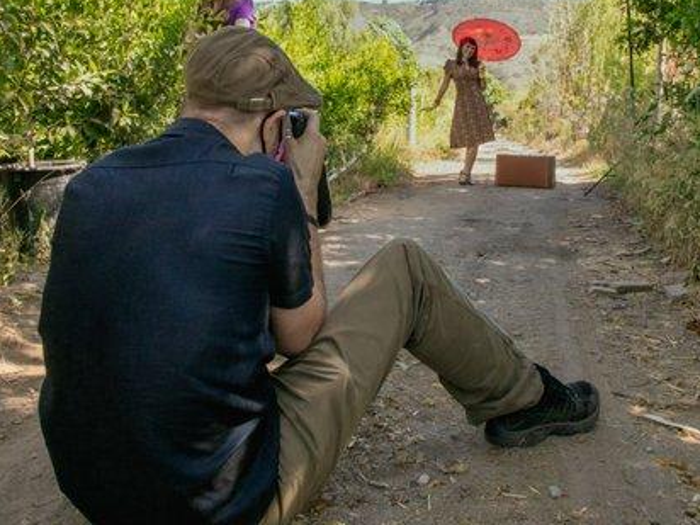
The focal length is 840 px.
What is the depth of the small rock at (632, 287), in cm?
516.4
